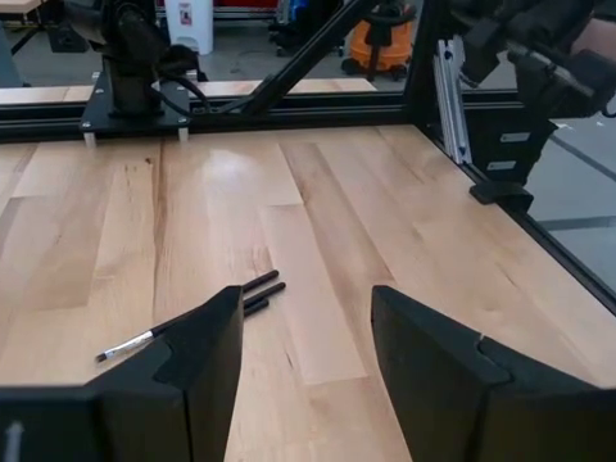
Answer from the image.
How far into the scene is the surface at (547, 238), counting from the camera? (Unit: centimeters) Maybe 40.2 cm.
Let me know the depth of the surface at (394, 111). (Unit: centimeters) The surface at (394, 111) sits about 57.1 cm away.
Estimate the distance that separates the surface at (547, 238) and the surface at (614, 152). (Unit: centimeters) It comes to 273.7 cm.
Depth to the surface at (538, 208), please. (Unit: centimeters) Maybe 201.0 cm.
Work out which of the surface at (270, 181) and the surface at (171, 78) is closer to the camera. The surface at (270, 181) is closer to the camera.
